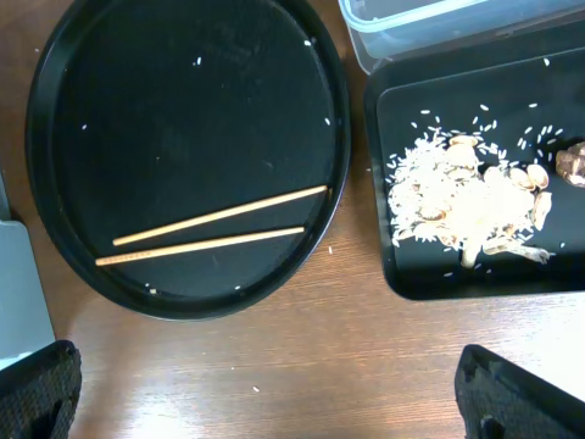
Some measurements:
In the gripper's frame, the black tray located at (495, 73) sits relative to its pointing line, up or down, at five centimetres up.
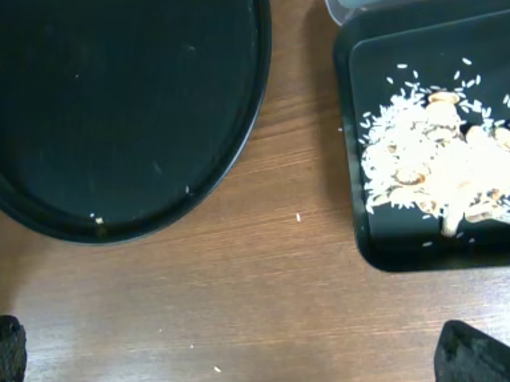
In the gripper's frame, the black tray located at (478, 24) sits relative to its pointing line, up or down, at five centimetres up.
